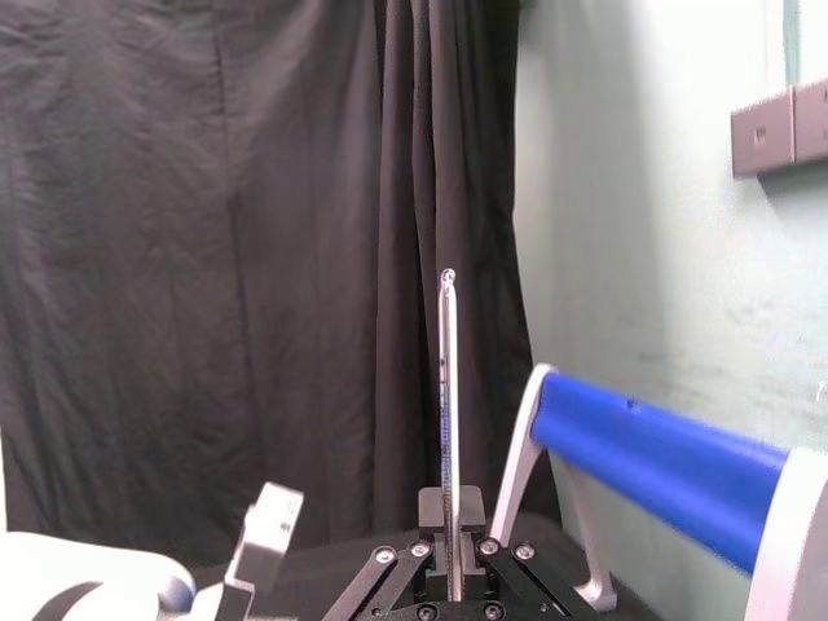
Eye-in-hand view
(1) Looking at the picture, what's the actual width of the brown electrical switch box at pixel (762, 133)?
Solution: ~0.08 meters
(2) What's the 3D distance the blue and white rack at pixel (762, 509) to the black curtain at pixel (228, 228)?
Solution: ~1.17 meters
